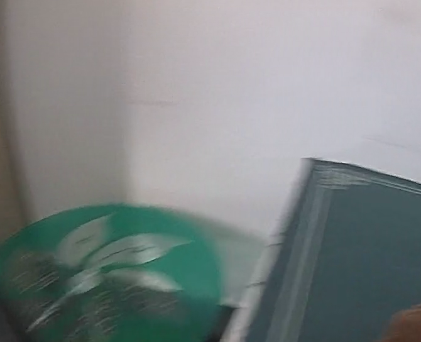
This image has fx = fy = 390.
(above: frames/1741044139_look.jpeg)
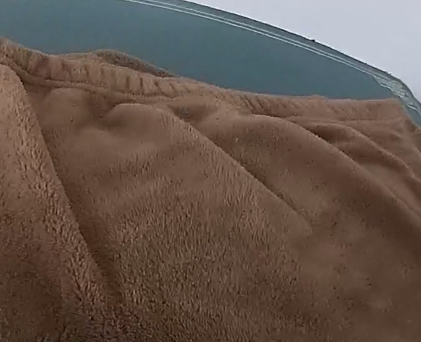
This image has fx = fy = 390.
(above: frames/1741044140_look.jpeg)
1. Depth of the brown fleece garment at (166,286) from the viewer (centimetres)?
12.4
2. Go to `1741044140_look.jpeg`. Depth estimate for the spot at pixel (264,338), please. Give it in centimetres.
12.4
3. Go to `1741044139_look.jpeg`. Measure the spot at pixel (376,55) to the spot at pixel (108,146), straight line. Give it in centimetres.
49.2
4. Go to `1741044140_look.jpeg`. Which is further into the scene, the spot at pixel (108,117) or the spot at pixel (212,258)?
spot at pixel (108,117)
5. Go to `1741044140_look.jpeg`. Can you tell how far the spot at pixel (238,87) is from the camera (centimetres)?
34.6
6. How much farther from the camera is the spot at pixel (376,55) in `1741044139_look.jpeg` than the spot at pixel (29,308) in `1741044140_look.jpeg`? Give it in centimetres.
41.0
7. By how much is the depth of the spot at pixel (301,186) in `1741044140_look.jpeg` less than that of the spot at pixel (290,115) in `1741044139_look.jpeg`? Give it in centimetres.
40.3
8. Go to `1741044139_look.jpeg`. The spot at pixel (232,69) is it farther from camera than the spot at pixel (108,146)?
no
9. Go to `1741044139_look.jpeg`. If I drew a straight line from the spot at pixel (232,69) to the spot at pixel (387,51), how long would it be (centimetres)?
23.2
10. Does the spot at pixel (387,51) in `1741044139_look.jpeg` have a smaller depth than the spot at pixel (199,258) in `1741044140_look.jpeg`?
no
